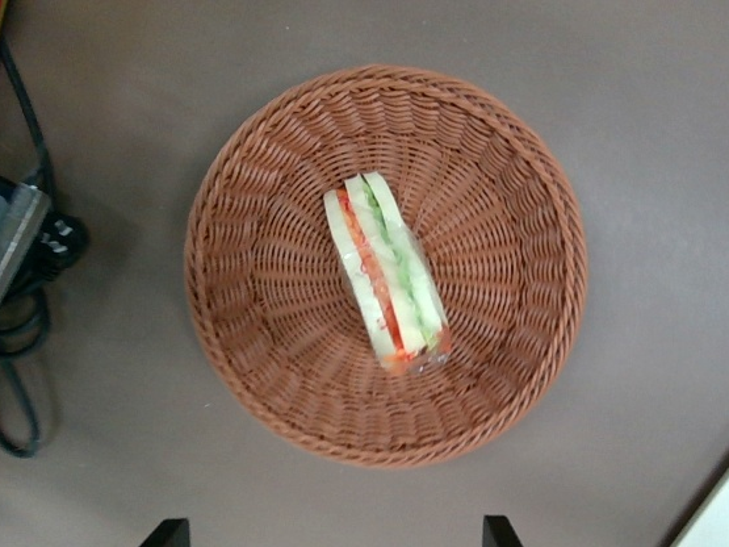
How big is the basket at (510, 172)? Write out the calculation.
Physical size ≈ 29.0 cm
Edge pixels: (185, 266), (586, 266)
Size in the image = 586 - 185 = 401 px
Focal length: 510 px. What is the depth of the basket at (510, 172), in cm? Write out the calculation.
Distance = focal length · physical size / size in the image = 510 · 29.0 / 401 = 36.9 cm
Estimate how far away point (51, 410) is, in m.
0.459
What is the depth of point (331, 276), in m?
0.408
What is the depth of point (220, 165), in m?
0.354
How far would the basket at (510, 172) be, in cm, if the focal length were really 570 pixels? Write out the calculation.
Distance = focal length · physical size / size in the image = 570 · 29.0 / 401 = 41.2 cm
